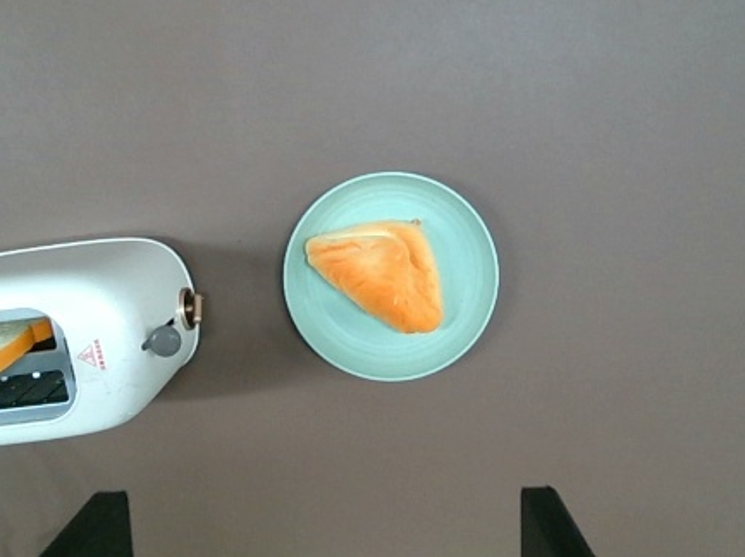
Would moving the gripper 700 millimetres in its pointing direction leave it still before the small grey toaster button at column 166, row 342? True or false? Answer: false
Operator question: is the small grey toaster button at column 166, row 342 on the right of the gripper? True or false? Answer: false
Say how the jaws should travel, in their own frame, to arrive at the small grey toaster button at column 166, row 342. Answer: 149 millimetres left / 55 millimetres down / 341 millimetres forward
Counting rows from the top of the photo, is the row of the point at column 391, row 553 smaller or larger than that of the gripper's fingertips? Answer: larger
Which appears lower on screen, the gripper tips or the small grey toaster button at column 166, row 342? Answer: the gripper tips
